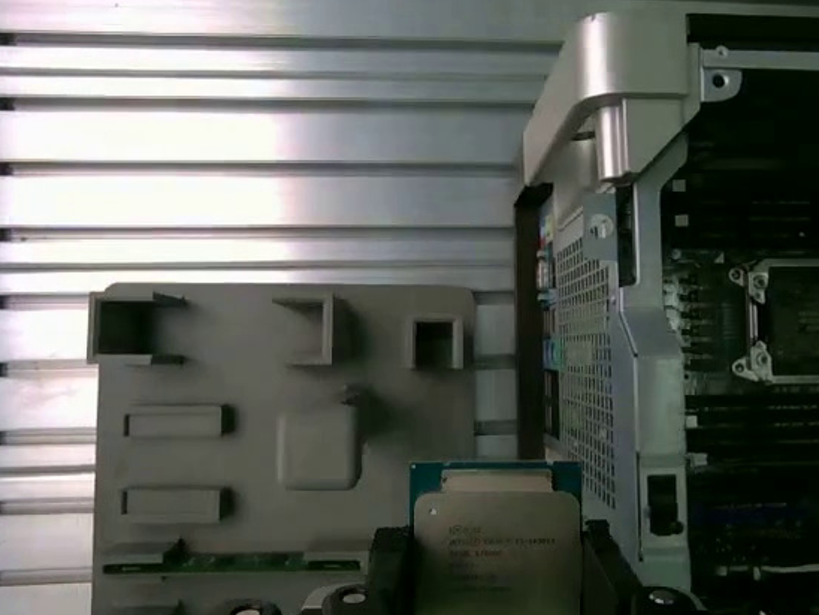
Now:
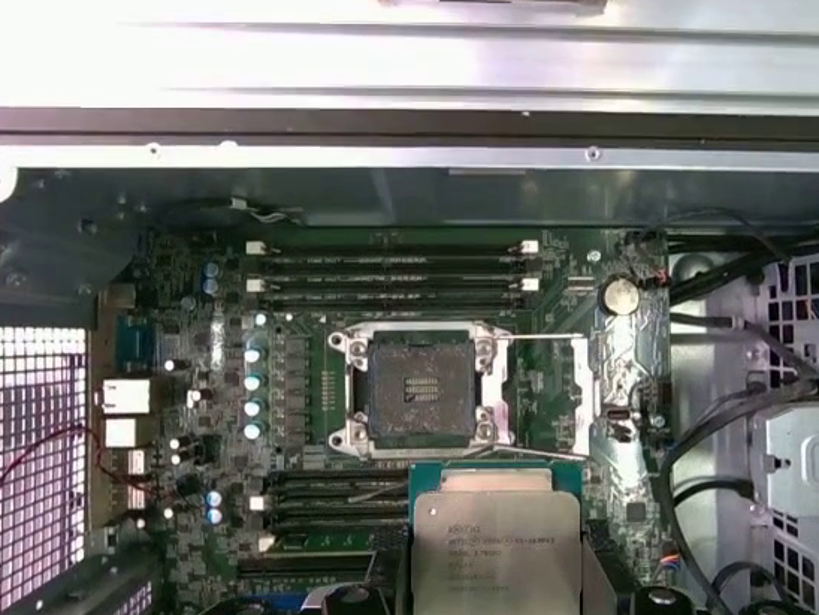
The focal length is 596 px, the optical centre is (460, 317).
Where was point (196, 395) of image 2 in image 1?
hidden
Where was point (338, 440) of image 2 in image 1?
[740, 367]
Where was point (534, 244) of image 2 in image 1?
out of view
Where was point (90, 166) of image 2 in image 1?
[803, 69]
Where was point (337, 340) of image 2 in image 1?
[736, 275]
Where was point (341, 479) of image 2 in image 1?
[742, 403]
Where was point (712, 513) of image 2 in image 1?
out of view
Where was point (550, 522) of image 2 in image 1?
moved
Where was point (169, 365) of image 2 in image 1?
hidden
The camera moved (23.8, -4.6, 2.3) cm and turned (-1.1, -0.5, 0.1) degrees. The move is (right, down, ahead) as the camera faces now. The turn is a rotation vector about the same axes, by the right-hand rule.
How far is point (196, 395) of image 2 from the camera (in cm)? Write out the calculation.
Same point in image 1: hidden, so can't triangulate
Depth ≈ 31.9 cm
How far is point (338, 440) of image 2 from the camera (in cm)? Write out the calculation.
Same point in image 1: (740, 367)
Lens distortion: small
Corrected for the turn = (740, 367) rotated by (1.1, 0.5, -0.1) degrees = (746, 355)
Parallax in x = 746 − 338 = 408 px
Pixels from centre = 746 − 460 = 286 px
Depth = (focal length × move right − pixels from centre × move ahead) ÷ parallax = (596 × 23.8 − 286 × 2.3) ÷ 408 = (14184.8 − 657.8) ÷ 408 = 13527 ÷ 408 = 33.2 cm
